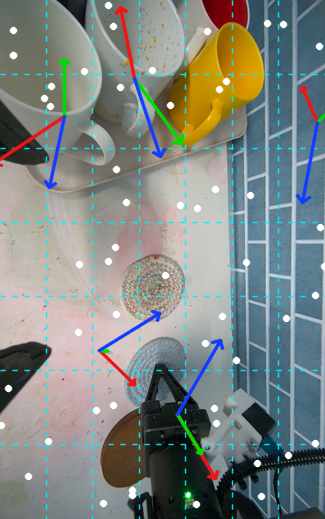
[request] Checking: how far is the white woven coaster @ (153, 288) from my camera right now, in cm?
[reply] Maybe 28.7 centimetres.
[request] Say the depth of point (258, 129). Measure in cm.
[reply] 32.3 centimetres from the camera.
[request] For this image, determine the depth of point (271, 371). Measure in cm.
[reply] That's 36.6 centimetres.
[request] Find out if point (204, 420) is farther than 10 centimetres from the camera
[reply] Yep
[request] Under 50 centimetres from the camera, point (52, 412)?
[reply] Yep
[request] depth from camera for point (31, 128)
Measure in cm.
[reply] Looks like 14.9 centimetres.
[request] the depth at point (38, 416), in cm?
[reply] I'd estimate 23.0 centimetres.
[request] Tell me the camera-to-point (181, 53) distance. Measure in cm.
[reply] It's 18.8 centimetres away.
